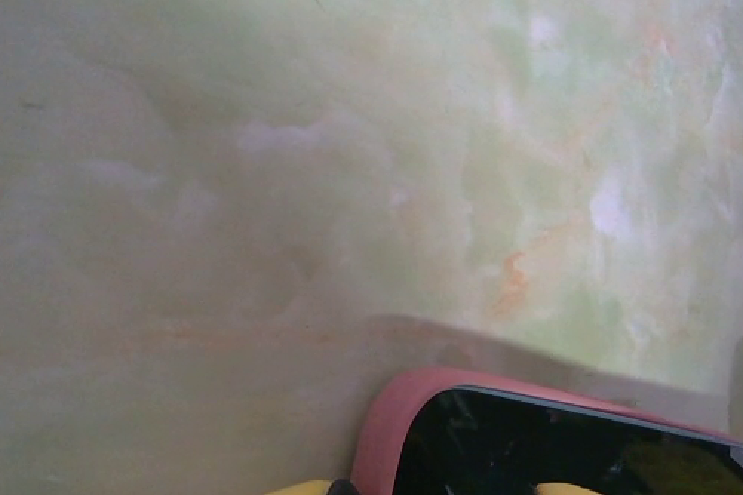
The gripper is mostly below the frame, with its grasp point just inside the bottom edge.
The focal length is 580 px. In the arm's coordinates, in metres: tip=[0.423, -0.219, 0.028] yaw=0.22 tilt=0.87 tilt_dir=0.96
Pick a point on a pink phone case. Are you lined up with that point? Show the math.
Pink phone case: at (380, 448)
Where the gripper would land if lowered straight down: (419, 469)
Error right in the image: about -0.007 m
Error up in the image: about 0.004 m
Image right, in the arm's axes = (cos(yaw), sin(yaw)) = (cos(0.22), sin(0.22)) = (0.976, 0.218)
Image up, in the arm's axes = (-sin(yaw), cos(yaw)) = (-0.218, 0.976)
Move = error right * image right + error up * image up = -0.007 * (0.976, 0.218) + 0.004 * (-0.218, 0.976) = (-0.008, 0.002) m
New position = tip + move = (0.423, -0.219) + (-0.008, 0.002) = (0.415, -0.217) m
Length of the move = sqrt((-0.008)^2 + 0.002^2) = 0.008 m
Lined up (within 0.02 m)? 0.008 < 0.02, so yes
